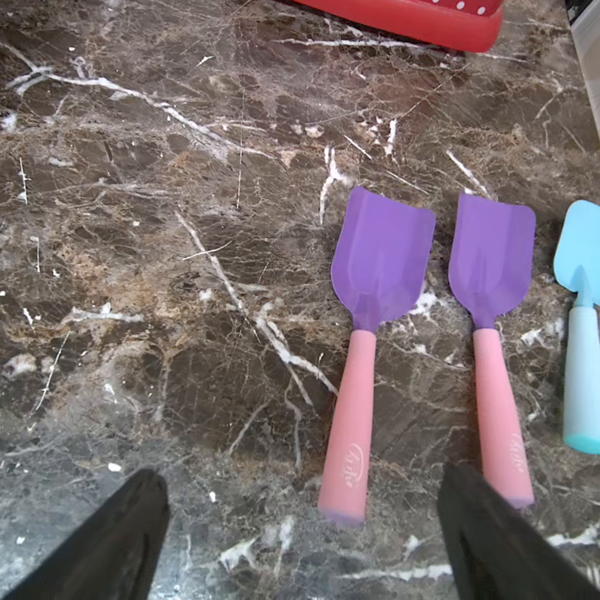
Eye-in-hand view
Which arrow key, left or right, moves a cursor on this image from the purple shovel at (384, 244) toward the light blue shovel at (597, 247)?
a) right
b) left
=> a)
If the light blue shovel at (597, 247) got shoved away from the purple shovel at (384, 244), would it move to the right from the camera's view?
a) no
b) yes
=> b)
